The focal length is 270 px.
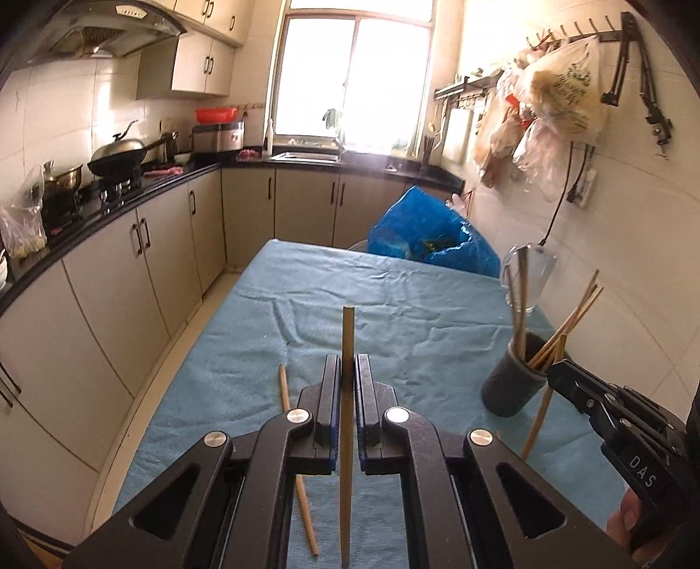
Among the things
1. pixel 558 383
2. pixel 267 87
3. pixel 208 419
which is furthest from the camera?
pixel 267 87

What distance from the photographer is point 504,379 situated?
294mm

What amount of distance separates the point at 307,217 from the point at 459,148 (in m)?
1.03

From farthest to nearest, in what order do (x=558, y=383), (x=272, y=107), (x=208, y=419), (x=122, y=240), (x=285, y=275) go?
(x=272, y=107), (x=122, y=240), (x=285, y=275), (x=208, y=419), (x=558, y=383)

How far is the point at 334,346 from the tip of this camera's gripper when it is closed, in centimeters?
26.2

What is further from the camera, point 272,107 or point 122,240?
point 272,107

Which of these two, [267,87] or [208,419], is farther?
[267,87]

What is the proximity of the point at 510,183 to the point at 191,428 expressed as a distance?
1212mm

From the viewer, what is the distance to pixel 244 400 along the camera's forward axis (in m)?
0.29

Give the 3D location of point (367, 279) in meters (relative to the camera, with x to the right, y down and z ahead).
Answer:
(0.042, -0.029, 0.556)

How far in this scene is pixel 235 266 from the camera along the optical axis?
5.766 ft

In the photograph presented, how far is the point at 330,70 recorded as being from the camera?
59.55 inches

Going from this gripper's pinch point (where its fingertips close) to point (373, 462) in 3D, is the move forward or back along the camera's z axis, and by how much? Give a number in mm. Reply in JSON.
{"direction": "back", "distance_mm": 70}

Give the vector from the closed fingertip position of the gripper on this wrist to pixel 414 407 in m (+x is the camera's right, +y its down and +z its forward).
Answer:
(0.086, 0.112, 0.187)

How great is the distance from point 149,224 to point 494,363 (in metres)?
1.22

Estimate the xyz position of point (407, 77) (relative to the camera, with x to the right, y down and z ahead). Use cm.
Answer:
(44.9, -161.3, 150.0)

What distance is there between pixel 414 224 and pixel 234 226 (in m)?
1.22

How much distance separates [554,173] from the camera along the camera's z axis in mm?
566

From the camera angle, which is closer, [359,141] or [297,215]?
[297,215]

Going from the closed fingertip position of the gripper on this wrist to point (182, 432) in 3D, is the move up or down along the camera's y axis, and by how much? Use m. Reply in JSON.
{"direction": "down", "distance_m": 0.122}

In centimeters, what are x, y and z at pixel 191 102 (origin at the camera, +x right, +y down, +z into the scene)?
(-117.9, -144.1, 138.7)

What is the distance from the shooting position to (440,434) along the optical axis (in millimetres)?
66

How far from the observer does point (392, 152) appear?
182.3 cm

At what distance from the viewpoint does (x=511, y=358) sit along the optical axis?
284mm

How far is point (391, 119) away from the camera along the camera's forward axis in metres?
1.71

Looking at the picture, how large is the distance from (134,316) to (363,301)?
3.153ft

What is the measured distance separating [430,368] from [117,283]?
103.1 centimetres
